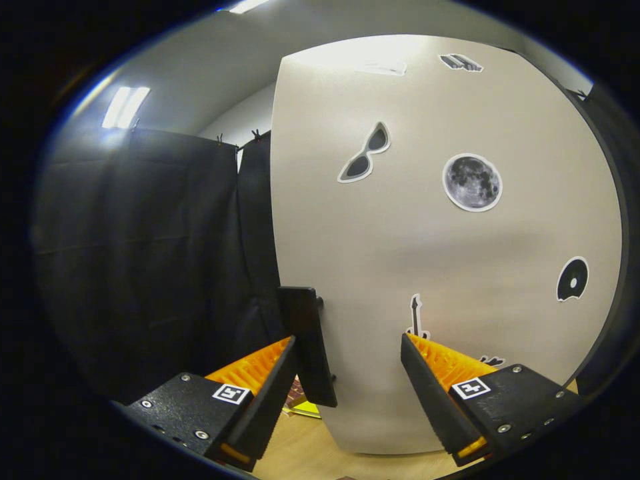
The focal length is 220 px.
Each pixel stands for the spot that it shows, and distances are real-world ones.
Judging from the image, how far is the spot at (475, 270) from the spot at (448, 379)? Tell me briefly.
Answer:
Estimated: 8.2 cm.
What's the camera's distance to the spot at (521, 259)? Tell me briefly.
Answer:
It's about 9.8 cm away.
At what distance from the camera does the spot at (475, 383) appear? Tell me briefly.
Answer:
The depth is 5.6 cm.
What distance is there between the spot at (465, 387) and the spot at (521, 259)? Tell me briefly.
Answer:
Approximately 10.3 cm.
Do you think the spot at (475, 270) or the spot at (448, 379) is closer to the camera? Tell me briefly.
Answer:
I'd say the spot at (448, 379).
